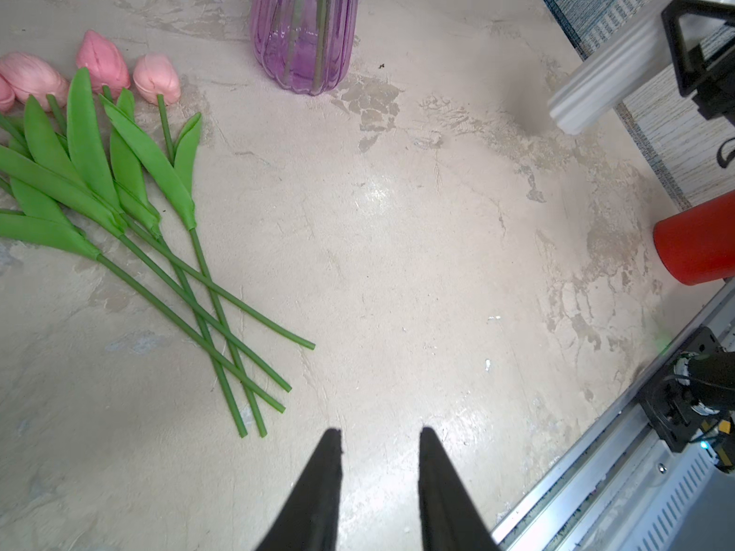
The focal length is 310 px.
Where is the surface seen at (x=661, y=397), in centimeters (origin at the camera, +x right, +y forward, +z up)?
(35.5, 36.3, -13.7)

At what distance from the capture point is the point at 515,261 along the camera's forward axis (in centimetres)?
37.2

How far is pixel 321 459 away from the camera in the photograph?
0.269 ft

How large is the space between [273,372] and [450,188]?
0.275 meters

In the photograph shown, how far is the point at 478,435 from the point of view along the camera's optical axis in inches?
11.58

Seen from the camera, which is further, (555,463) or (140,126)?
(555,463)

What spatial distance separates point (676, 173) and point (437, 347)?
2.061 ft

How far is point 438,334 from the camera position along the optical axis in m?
0.313

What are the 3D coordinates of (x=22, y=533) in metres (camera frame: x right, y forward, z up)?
(-0.200, 0.197, -0.141)

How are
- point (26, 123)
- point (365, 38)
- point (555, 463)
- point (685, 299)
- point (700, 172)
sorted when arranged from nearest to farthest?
point (26, 123) < point (555, 463) < point (365, 38) < point (685, 299) < point (700, 172)

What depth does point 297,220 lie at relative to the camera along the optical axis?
1.002ft

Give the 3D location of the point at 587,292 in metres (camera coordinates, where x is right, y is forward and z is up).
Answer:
(0.287, 0.394, -0.021)

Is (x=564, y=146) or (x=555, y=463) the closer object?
(x=555, y=463)

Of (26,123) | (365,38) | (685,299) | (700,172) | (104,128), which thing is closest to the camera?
(26,123)

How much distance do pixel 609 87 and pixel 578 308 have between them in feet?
0.788

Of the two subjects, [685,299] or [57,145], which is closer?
[57,145]

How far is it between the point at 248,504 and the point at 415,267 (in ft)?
0.756

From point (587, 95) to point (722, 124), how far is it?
1.230ft

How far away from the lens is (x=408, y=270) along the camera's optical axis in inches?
12.80

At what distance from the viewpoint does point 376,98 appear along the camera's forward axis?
0.384 meters

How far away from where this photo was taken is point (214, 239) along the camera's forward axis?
27.8 centimetres

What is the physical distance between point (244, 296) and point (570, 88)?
42.0cm

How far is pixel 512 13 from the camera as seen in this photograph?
550 millimetres
